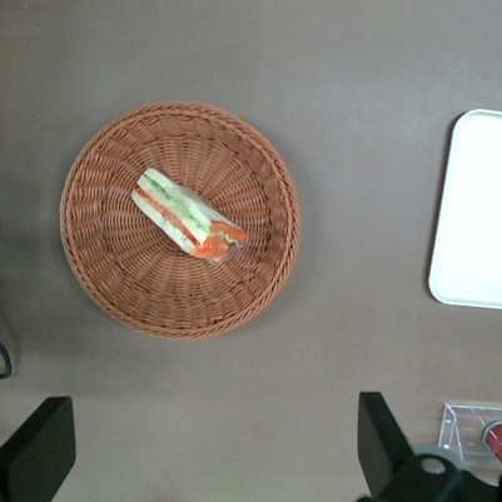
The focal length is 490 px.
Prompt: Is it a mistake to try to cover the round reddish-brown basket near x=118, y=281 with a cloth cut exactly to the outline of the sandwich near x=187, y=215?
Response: yes

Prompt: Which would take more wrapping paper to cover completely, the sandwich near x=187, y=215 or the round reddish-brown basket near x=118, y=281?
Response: the round reddish-brown basket

